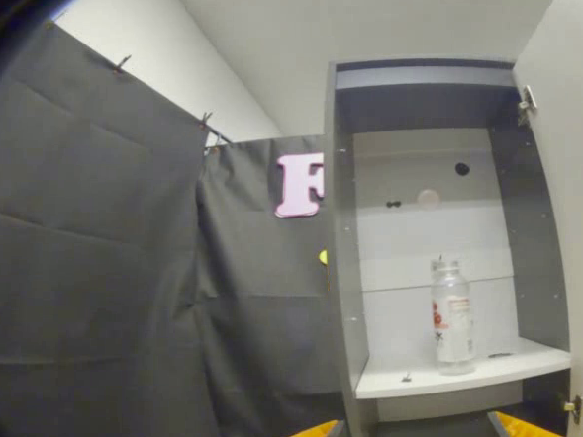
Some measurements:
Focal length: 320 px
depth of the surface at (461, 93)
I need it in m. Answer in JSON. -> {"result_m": 0.51}
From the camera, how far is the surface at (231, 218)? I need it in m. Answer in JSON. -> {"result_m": 1.29}
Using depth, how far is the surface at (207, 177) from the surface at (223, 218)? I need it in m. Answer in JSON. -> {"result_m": 0.27}
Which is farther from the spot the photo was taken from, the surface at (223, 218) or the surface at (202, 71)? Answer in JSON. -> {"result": "surface at (202, 71)"}
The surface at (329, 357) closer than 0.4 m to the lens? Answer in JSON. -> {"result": false}
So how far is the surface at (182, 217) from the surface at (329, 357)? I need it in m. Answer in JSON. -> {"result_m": 0.81}
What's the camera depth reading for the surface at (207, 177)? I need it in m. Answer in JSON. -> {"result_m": 1.41}
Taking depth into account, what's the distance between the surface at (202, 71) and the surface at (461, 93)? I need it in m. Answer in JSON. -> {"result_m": 2.06}
